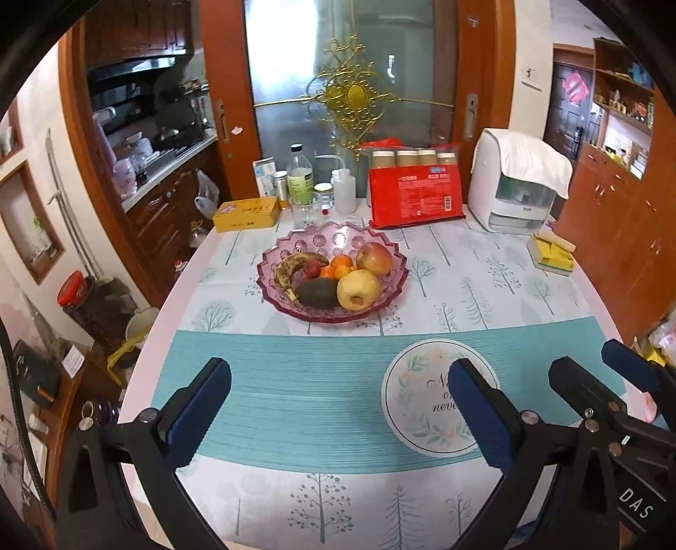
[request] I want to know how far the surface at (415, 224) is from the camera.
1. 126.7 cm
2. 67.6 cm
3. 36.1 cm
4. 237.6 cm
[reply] 2
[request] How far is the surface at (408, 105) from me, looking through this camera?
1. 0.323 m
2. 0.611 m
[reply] 2
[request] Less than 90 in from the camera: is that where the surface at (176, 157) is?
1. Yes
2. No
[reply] 1
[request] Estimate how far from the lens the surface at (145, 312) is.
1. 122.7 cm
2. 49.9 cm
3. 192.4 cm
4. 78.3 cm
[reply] 1
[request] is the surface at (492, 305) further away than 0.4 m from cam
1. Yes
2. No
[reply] 1
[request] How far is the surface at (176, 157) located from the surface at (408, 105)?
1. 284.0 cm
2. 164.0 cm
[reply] 2
